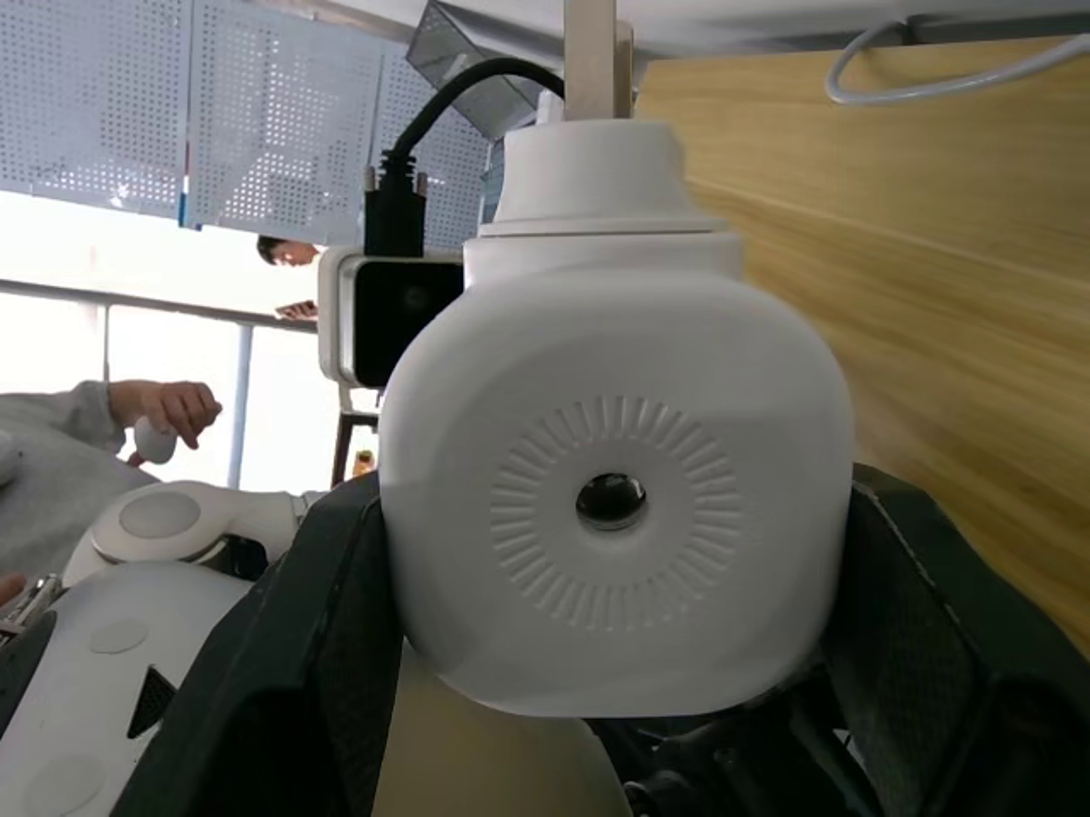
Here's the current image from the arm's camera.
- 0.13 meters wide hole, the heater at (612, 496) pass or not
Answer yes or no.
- Yes
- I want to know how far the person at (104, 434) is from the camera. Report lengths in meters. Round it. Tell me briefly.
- In this image, the depth of the person at (104, 434) is roughly 0.95 meters.
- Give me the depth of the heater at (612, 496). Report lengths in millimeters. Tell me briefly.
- The distance from the camera to the heater at (612, 496) is 82 millimeters.
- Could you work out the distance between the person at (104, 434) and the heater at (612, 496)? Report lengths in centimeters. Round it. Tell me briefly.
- A string stretched from the person at (104, 434) to the heater at (612, 496) would measure 109 centimeters.
